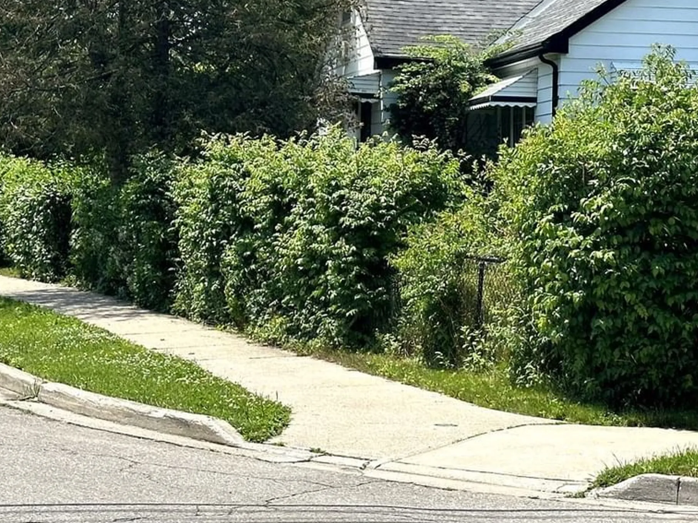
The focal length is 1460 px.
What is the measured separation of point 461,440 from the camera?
1091 cm

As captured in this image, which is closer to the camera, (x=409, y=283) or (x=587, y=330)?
(x=587, y=330)

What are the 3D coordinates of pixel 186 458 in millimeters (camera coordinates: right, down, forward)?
(-1153, 1400, 10670)

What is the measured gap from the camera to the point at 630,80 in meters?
12.4

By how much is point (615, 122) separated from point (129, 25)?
14.5m

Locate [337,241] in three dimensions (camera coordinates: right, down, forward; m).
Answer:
(-0.12, -0.21, 15.66)

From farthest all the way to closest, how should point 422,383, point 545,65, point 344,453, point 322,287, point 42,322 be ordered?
point 545,65
point 42,322
point 322,287
point 422,383
point 344,453

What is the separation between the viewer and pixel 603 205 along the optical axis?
459 inches

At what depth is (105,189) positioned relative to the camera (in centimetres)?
2423

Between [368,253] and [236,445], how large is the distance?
4721 mm

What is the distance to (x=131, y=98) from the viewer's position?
80.3ft

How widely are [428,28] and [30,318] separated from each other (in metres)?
11.4

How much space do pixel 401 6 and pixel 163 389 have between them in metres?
17.8

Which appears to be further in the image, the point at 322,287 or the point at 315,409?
the point at 322,287

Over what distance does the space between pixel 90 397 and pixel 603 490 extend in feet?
17.4

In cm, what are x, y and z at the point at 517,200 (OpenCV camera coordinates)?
(149, -54, 1277)

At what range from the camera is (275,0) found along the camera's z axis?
82.9 feet

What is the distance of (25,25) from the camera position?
81.3 feet

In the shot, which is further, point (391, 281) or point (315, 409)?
point (391, 281)

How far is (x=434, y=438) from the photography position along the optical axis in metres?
11.0

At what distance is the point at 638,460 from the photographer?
992 centimetres

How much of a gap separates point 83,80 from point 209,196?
6.69 metres

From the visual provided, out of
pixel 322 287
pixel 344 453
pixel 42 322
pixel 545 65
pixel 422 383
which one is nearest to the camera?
pixel 344 453
